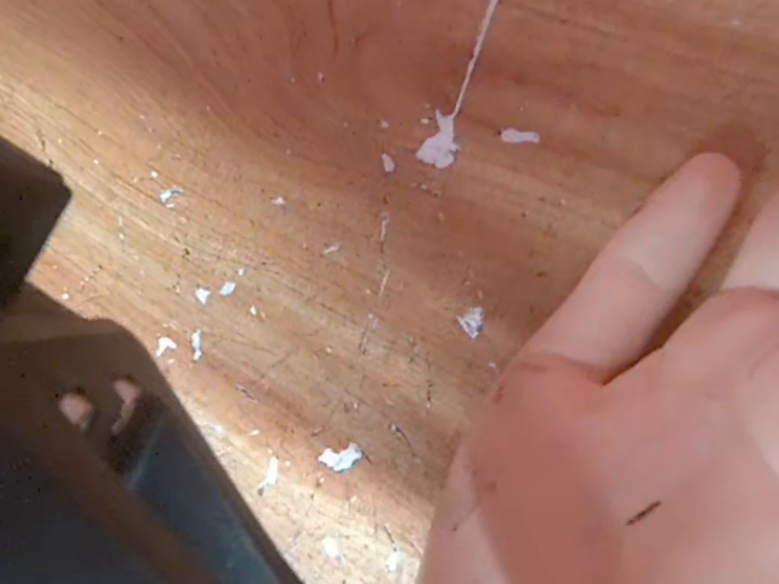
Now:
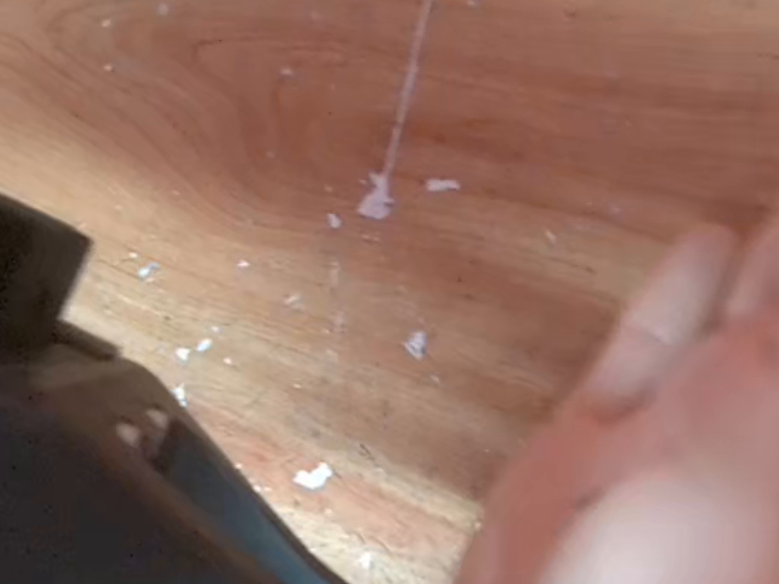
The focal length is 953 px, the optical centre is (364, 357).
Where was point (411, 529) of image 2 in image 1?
[446, 535]
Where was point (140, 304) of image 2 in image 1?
[159, 232]
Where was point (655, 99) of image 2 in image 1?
out of view
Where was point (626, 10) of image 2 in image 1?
out of view
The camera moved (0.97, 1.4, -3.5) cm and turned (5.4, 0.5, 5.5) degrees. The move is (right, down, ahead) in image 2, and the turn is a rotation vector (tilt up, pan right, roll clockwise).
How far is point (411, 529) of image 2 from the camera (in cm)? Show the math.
Match in image 1: (446, 535)
Lens distortion: small, but non-square pixels can throw off triangulation
Depth ≈ 24.9 cm
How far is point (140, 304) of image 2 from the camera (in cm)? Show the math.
Match in image 1: (159, 232)
Lens distortion: small, but non-square pixels can throw off triangulation
Depth ≈ 31.3 cm
